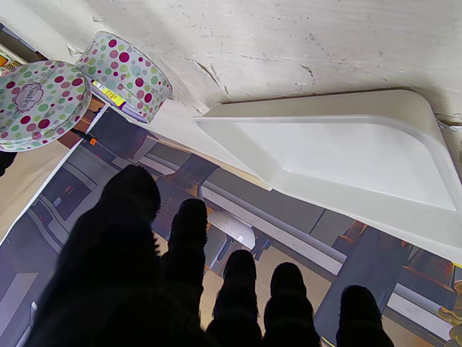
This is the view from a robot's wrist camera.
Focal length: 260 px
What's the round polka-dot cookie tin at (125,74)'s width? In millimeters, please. 66 mm
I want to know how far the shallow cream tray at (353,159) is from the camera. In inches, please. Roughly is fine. 12 in
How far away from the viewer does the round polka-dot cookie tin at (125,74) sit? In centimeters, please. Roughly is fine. 36 cm
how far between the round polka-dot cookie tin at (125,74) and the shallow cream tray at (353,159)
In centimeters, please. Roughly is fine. 32 cm
